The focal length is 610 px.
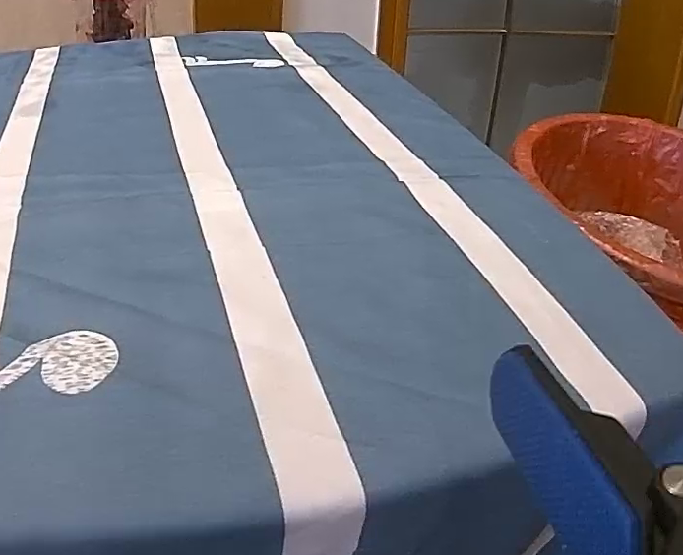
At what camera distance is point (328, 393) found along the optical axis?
0.234 meters

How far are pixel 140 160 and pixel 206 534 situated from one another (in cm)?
26.9

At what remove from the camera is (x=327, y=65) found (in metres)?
0.576

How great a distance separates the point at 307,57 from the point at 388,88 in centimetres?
11.3

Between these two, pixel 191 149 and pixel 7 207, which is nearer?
pixel 7 207

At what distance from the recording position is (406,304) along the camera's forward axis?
0.928 feet

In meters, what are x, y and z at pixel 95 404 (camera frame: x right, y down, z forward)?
(-0.091, 0.051, 0.213)

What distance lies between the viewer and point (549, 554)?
0.964 ft

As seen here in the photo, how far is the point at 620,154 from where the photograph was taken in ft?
1.798

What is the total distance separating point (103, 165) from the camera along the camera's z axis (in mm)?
367

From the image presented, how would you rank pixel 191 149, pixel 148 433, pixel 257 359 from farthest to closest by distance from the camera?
pixel 191 149
pixel 257 359
pixel 148 433

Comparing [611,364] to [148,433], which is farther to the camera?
[611,364]

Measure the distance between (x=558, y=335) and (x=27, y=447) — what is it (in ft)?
0.758

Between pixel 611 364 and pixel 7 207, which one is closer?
pixel 611 364

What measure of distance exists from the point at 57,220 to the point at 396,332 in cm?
19.4

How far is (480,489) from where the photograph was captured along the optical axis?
0.217 m

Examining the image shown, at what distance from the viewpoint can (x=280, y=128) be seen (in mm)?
439

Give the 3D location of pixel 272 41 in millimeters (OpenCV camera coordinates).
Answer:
(-73, -260, 631)

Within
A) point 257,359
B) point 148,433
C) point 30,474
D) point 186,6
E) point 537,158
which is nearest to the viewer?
point 30,474

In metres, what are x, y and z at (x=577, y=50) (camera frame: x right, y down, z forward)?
(0.747, -0.660, 1.667)

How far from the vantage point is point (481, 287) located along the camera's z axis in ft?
0.981

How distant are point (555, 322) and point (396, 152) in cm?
19.0

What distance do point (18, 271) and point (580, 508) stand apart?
10.69 inches
